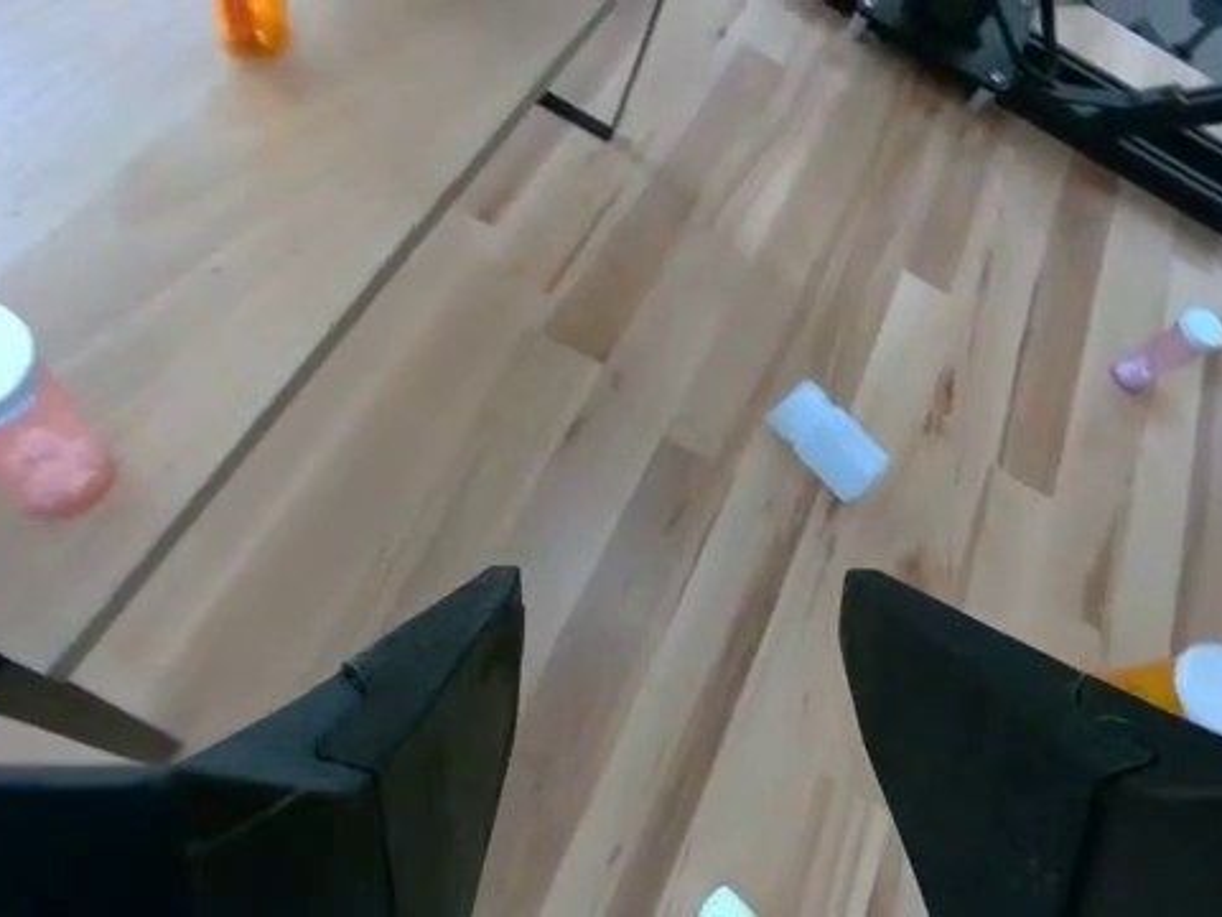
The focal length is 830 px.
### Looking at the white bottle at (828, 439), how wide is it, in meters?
Edge to edge, the white bottle at (828, 439) spans 0.034 m.

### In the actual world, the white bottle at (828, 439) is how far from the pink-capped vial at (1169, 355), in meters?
The actual distance between the white bottle at (828, 439) and the pink-capped vial at (1169, 355) is close to 0.248 m.

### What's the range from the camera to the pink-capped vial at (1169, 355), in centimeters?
From the lens, the pink-capped vial at (1169, 355) is about 50.2 cm away.

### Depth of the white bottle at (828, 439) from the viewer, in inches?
The z-distance from the camera to the white bottle at (828, 439) is 16.7 in.

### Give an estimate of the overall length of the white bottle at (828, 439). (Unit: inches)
Taking its longest dimension, the white bottle at (828, 439) measures about 2.5 in.

